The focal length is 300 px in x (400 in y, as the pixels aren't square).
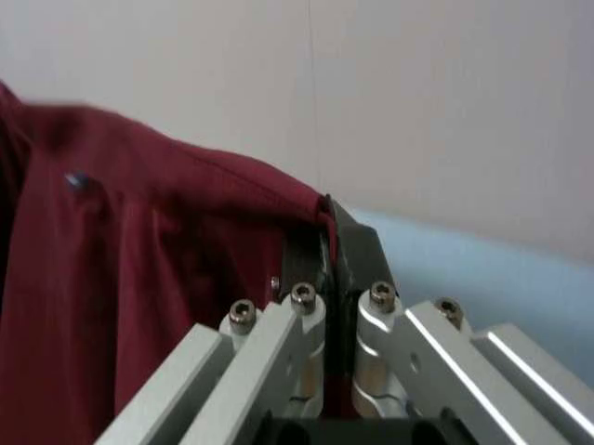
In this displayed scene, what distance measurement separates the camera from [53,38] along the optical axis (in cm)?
111.1

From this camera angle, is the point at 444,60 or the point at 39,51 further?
the point at 39,51

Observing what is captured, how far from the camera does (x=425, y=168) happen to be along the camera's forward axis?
62.3cm

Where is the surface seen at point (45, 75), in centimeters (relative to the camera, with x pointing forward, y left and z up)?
(123.6, 104.7, 45.8)

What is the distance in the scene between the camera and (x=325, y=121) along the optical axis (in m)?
0.700

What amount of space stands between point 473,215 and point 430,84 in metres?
0.215

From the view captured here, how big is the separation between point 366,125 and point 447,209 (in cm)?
21.4

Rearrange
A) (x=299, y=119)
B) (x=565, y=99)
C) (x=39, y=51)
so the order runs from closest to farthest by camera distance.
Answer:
(x=565, y=99)
(x=299, y=119)
(x=39, y=51)

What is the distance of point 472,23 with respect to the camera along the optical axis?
0.502m

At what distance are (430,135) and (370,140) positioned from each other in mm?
123

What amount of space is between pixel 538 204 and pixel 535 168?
52 mm

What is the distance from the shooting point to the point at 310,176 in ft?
2.542

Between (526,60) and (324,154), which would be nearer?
(526,60)

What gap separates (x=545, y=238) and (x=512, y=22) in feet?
0.964

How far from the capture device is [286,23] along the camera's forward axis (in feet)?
2.173

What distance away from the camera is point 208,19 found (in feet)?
2.476

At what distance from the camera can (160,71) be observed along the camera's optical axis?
0.904 metres

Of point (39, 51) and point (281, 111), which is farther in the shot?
point (39, 51)

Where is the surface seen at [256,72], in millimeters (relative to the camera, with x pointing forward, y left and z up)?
(745, 101, 277)

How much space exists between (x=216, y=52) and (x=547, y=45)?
2.251ft

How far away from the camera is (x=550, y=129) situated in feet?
1.637

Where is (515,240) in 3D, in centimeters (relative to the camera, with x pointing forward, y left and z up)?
(58.3, -42.1, -2.5)

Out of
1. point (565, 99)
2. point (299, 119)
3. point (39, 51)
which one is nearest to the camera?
point (565, 99)
